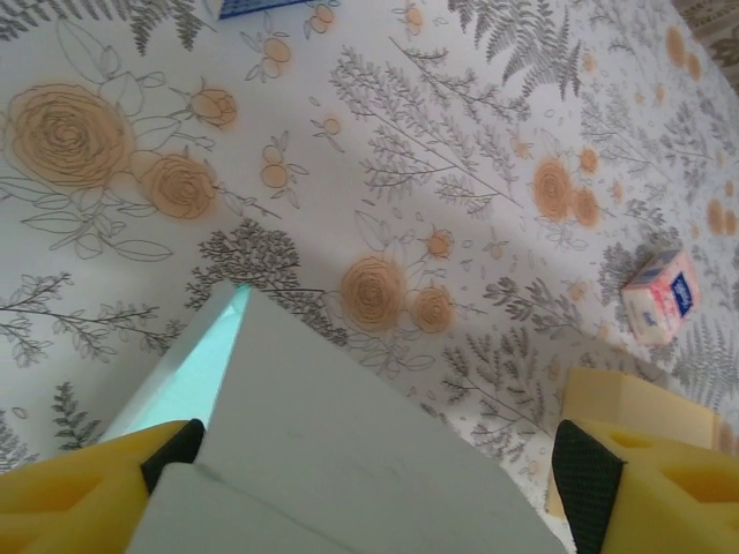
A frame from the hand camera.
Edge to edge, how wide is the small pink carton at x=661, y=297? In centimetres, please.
5.2
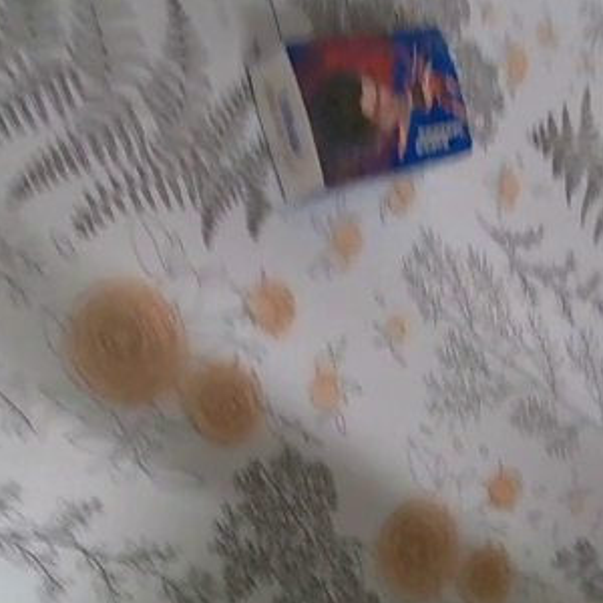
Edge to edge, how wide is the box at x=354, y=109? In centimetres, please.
4.9
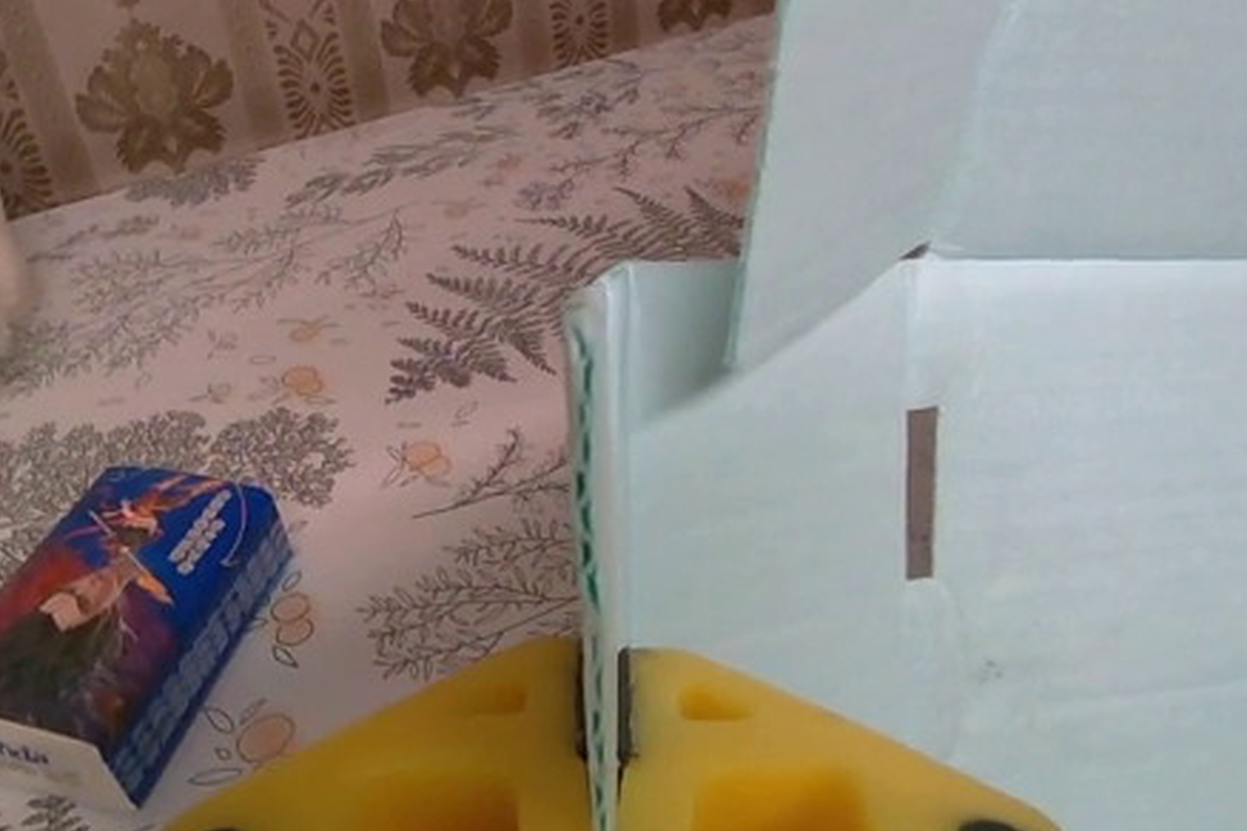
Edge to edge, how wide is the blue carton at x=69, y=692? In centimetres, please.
5.3
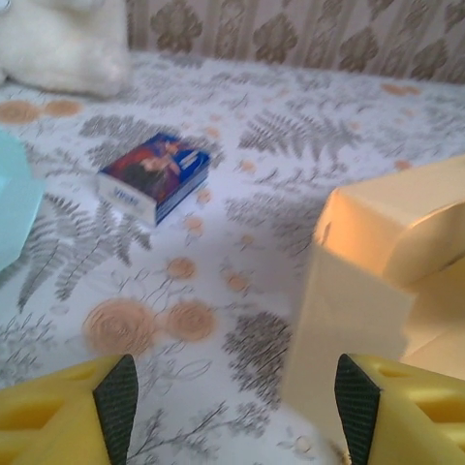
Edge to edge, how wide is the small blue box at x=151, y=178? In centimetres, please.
5.3
